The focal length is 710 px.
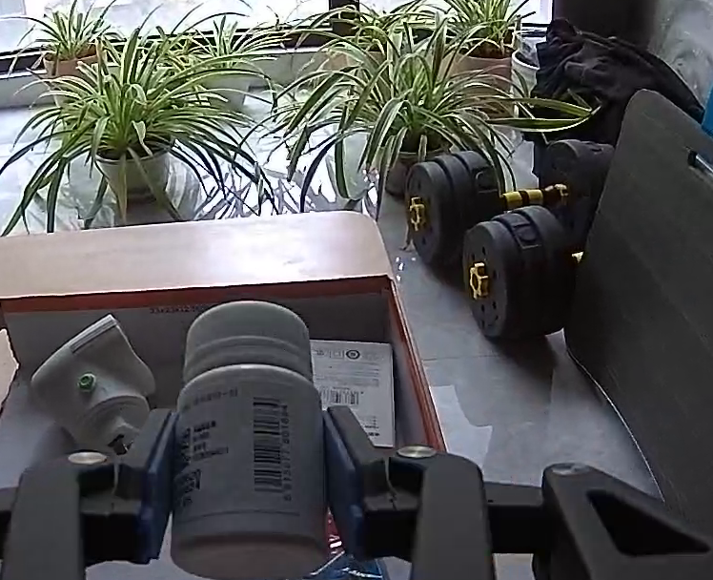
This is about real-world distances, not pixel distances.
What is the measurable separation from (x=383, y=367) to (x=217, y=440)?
0.247 metres

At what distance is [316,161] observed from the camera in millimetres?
1223

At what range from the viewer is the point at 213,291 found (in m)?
0.390

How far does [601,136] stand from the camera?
4.036 ft

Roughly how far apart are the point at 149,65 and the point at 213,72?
13.9 cm

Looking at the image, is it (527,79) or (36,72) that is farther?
(36,72)

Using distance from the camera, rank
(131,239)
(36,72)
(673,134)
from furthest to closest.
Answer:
(36,72)
(673,134)
(131,239)

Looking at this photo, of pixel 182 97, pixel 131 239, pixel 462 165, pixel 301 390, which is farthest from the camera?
pixel 182 97

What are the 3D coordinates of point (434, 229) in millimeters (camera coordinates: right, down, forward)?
(123, -94, 1121)

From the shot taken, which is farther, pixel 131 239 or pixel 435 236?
pixel 435 236

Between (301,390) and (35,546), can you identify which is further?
(301,390)

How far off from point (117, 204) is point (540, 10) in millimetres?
1165

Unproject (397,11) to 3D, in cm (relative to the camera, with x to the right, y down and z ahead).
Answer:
(11.4, -67.4, 165.3)

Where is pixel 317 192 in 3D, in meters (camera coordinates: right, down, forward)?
(-0.068, -0.176, 1.279)

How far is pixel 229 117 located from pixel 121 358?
3.460ft

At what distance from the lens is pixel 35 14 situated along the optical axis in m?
1.774

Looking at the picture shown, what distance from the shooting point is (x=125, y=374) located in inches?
13.40

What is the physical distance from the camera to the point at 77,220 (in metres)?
1.272

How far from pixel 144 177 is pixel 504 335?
716 mm

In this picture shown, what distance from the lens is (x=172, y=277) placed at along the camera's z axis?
486 mm

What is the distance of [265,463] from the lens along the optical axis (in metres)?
0.121

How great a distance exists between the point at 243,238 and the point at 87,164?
0.836m

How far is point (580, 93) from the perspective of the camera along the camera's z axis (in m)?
1.286
